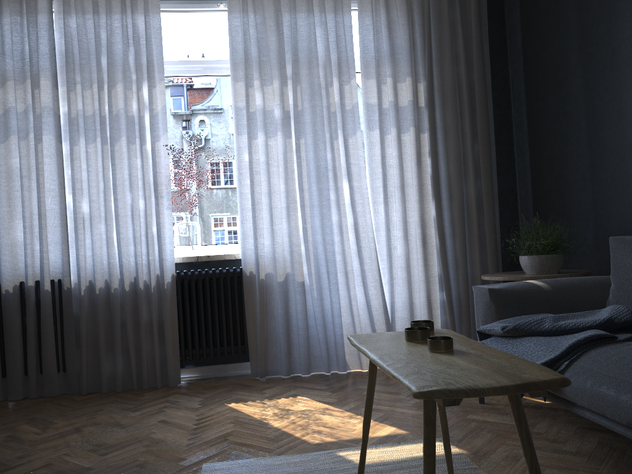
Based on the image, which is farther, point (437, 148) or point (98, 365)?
point (437, 148)

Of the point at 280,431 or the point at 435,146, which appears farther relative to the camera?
the point at 435,146

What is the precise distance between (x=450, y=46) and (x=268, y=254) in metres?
1.92

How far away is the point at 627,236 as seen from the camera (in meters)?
2.56

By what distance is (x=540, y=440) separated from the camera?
2.19 m

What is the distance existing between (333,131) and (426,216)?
2.82 feet

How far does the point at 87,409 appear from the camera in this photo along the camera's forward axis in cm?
311

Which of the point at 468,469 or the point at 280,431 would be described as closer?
the point at 468,469

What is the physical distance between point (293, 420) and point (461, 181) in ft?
6.73

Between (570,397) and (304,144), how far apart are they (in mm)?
2350

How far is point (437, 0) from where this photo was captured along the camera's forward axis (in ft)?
12.6

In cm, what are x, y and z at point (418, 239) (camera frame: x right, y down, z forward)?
(71, -5, 380)

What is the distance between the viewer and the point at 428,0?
3.79 meters

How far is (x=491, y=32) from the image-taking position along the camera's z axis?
408cm

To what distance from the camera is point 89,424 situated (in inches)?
111

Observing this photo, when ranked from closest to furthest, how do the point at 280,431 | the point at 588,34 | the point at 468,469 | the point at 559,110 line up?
1. the point at 468,469
2. the point at 280,431
3. the point at 588,34
4. the point at 559,110

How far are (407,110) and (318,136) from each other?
2.14 feet

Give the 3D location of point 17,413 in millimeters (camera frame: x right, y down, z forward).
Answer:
(-1707, 958, 3130)

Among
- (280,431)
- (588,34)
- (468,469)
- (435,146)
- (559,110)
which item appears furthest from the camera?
(435,146)

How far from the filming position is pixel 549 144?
3.63 m

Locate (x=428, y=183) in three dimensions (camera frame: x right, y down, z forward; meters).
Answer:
(0.77, -0.43, 3.76)

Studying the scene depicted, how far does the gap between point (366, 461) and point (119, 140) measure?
255 cm

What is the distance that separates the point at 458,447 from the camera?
2177 mm
